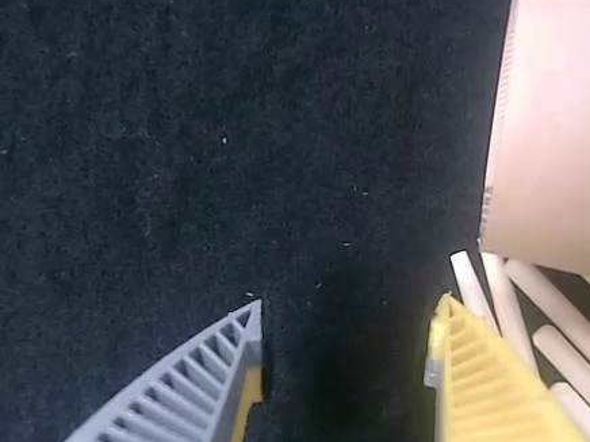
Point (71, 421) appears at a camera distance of 150 mm.
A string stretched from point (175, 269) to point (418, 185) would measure 63 mm.
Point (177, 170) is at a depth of 159 mm.
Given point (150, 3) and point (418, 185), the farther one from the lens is point (150, 3).
